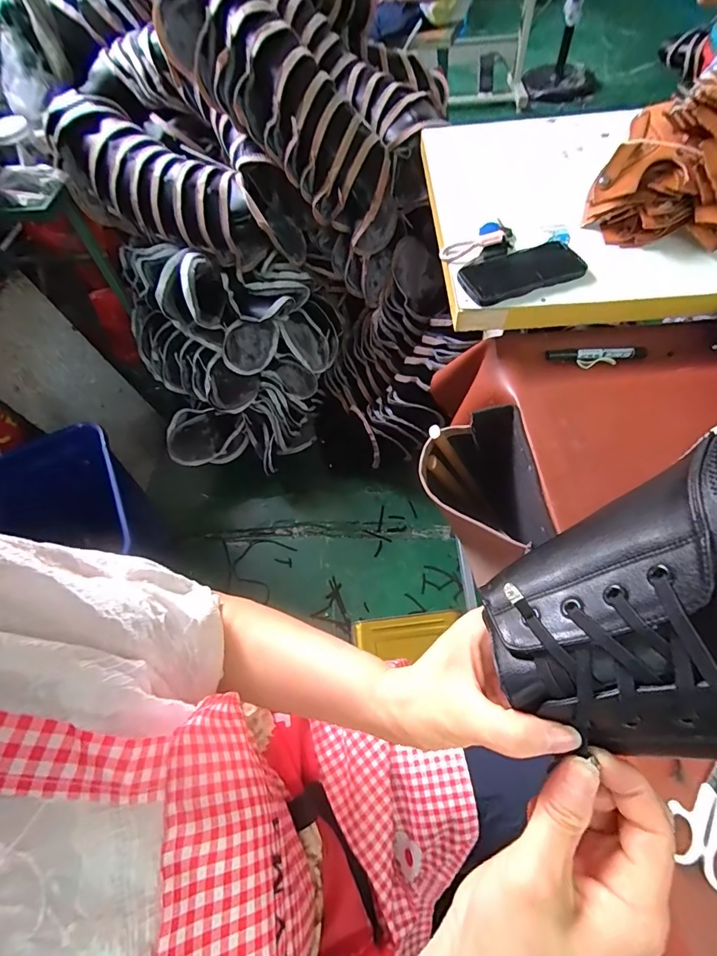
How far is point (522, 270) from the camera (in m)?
0.61
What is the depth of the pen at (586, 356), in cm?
62.0
